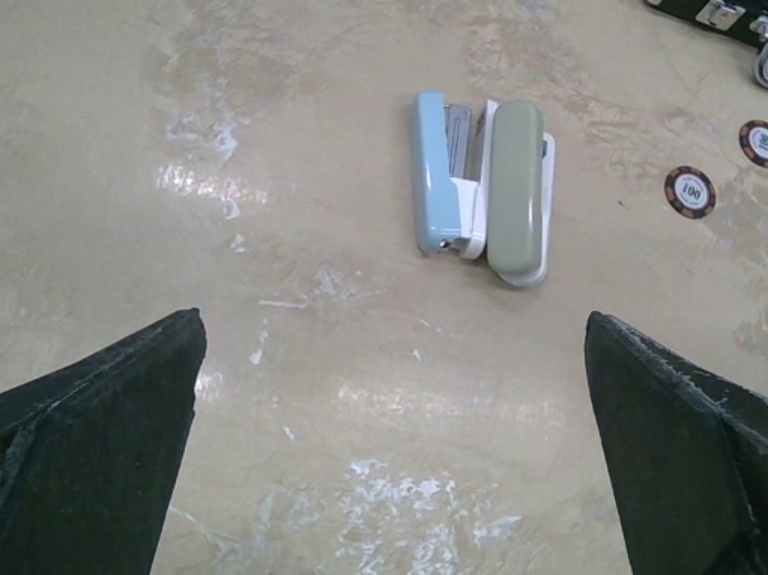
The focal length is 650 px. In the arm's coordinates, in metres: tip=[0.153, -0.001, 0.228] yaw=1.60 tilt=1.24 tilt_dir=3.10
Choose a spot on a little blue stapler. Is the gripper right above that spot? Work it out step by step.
Little blue stapler: at (487, 158)
Where the gripper would land: (321, 416)
Error right in the picture ≈ 0.087 m
Error up in the picture ≈ 0.151 m
Picture right, in the arm's axes = (cos(yaw), sin(yaw)) = (cos(1.60), sin(1.60)) = (-0.029, 1.000)
Picture up, in the arm's axes = (-sin(yaw), cos(yaw)) = (-1.000, -0.029)
Move = error right * picture right + error up * picture up = 0.087 * (-0.029, 1.000) + 0.151 * (-1.000, -0.029) = (-0.154, 0.083) m
Target = tip + move = (0.153, -0.001) + (-0.154, 0.083) = (-0.001, 0.082) m
Distance to move = sqrt((-0.154)^2 + 0.083^2) = 0.175 m
Lined up (within 0.02 m)? 0.175 >= 0.02, so no
